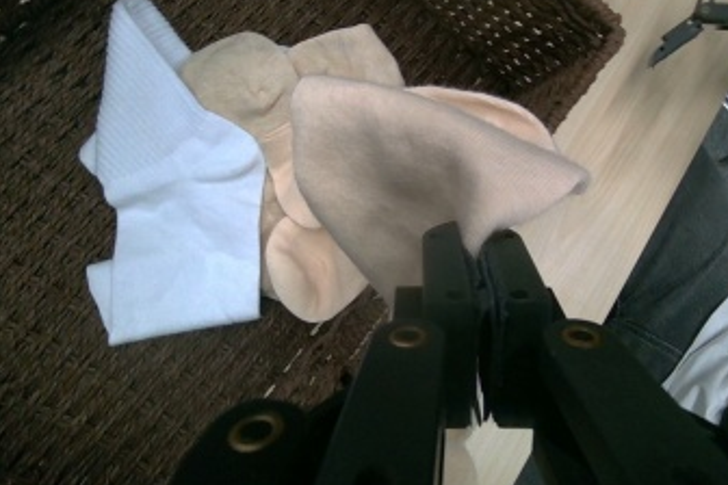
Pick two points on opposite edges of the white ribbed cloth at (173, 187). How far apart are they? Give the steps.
Actual span ≈ 18.5 cm
Edges: (164, 18), (181, 329)
Span in the image = √((181 − 164)² + (329 − 18)²) = 311 px
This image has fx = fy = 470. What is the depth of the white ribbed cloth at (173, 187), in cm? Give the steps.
Depth = focal length × actual span ÷ span in the image = 470 × 18.5 ÷ 311 = 28.0 cm
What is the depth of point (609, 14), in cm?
25.0
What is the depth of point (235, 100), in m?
0.272
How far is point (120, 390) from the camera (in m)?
0.268
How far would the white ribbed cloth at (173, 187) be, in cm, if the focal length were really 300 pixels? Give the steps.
Depth = focal length × actual span ÷ span in the image = 300 × 18.5 ÷ 311 = 17.8 cm
